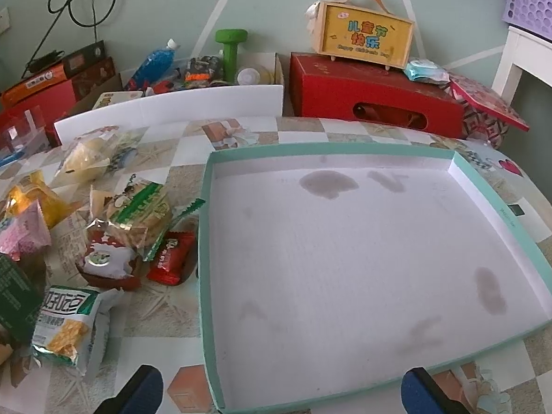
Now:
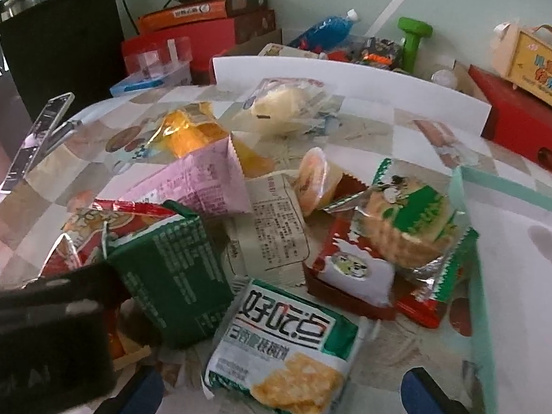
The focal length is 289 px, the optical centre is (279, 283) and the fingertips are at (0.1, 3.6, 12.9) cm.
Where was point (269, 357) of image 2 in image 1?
[55, 326]
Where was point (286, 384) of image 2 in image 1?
[60, 339]
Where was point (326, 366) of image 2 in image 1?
[77, 321]
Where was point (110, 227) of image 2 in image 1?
out of view
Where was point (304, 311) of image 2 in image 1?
[73, 294]
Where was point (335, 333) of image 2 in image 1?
[86, 301]
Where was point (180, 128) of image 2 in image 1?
[18, 198]
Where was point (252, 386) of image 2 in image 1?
[47, 345]
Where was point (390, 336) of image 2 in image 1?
[144, 299]
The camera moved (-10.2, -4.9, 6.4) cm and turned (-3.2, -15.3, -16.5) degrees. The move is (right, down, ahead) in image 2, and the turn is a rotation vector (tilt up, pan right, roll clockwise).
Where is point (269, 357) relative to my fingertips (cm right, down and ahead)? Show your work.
Match in image 1: (55, 326)
Lens distortion: too large to triangulate
Depth by eye ~ 11.9 cm
Right of the camera = (x - centre x) * depth / focal length = (269 - 279) * 11.9 / 289 = -0.4 cm
Down from the camera = (y - centre y) * depth / focal length = (357 - 283) * 11.9 / 289 = 3.0 cm
From the fingertips = (right, down, depth) - fingertips = (-0.4, 3.0, 11.9) - (0.1, 3.6, 12.9) = (-0.5, -0.6, -1.0) cm
Would the fingertips close on that exact spot? yes
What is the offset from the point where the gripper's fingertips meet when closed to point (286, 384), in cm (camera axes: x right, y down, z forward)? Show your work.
Match in image 1: (60, 339)
Lens distortion: too large to triangulate
Depth by eye ~ 11.1 cm
Right of the camera ~ 0.3 cm
Down from the camera ~ 4.1 cm
From the fingertips = (right, down, depth) - fingertips = (0.3, 4.1, 11.1) - (0.1, 3.6, 12.9) = (0.2, 0.5, -1.8) cm
Would the fingertips close on that exact spot? yes
